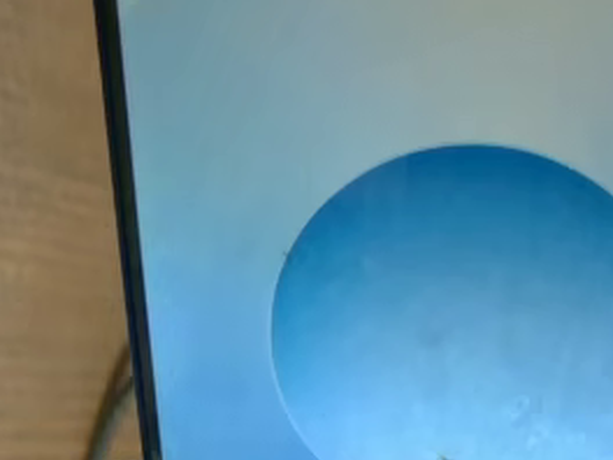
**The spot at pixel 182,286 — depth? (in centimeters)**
8.4 centimeters

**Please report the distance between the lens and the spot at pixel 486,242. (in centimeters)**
7.5 centimeters

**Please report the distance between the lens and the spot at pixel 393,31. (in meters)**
0.072 meters

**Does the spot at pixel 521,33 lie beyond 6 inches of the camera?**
No

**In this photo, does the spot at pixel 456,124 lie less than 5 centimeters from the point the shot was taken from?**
No

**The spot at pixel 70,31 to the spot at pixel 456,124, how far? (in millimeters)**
117 millimeters

